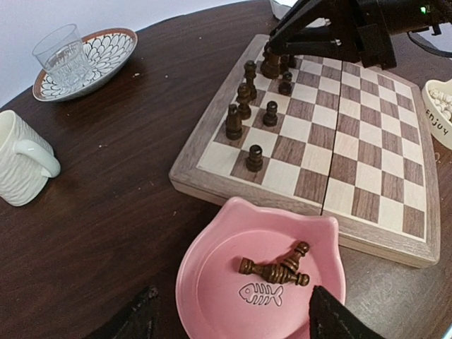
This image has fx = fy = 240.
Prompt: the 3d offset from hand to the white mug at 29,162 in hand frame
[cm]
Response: 23.9 to the left; 1.6 up; 13.0 forward

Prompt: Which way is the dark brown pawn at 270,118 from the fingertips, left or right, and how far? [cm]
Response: 3.6 to the right

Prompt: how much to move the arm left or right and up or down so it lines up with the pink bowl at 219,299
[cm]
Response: 1.3 to the left; 7.8 down

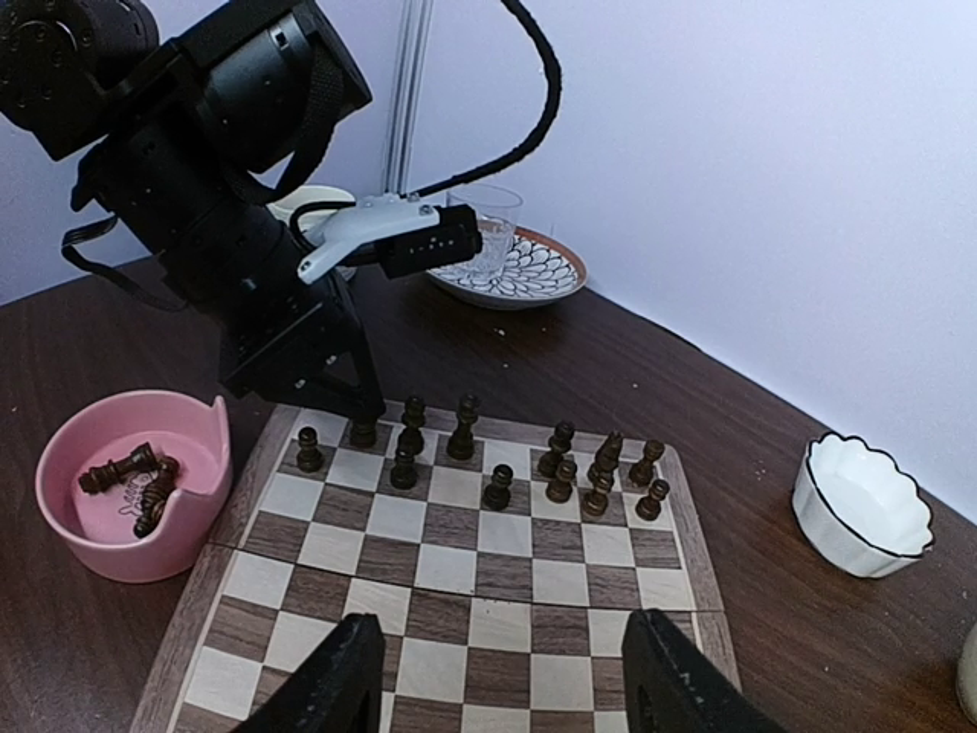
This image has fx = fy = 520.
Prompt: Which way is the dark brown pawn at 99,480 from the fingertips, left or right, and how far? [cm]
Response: 24.5 to the left

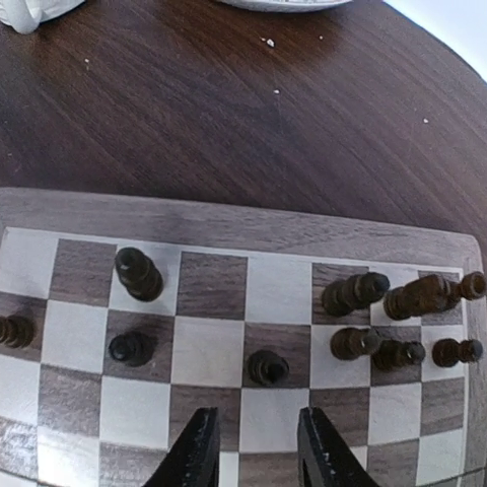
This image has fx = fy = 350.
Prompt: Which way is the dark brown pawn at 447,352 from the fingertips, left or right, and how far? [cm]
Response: 9.6 to the right

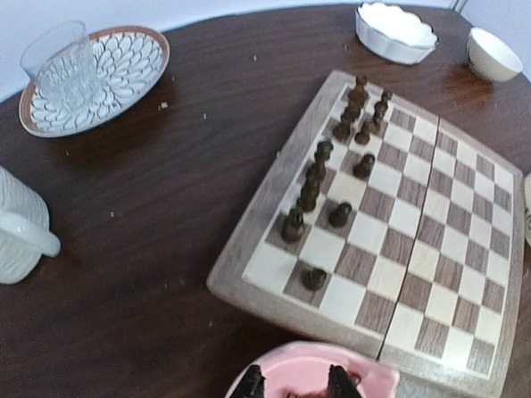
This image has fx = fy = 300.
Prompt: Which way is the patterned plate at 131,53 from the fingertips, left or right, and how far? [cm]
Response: 22.6 to the left

